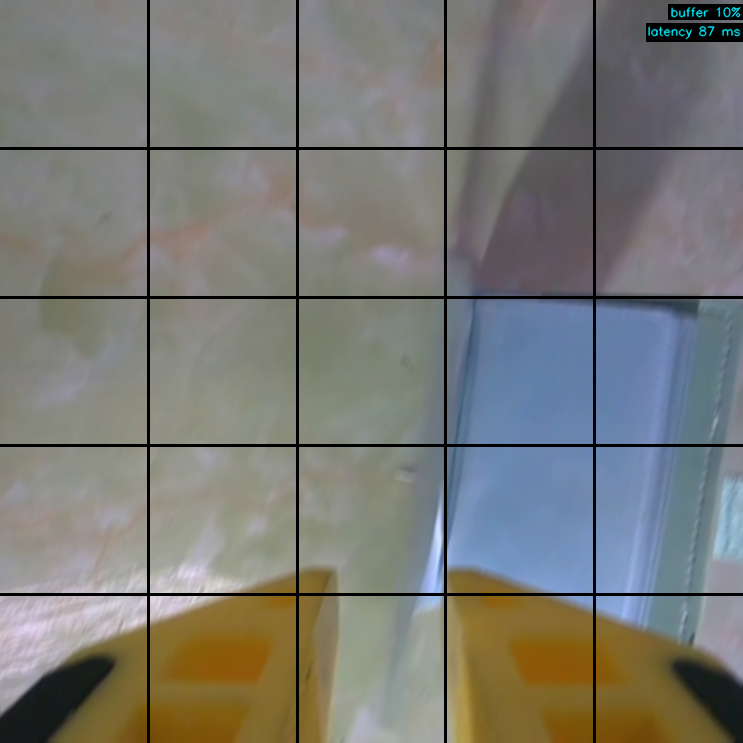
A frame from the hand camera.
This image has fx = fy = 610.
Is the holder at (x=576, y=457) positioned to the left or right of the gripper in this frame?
right
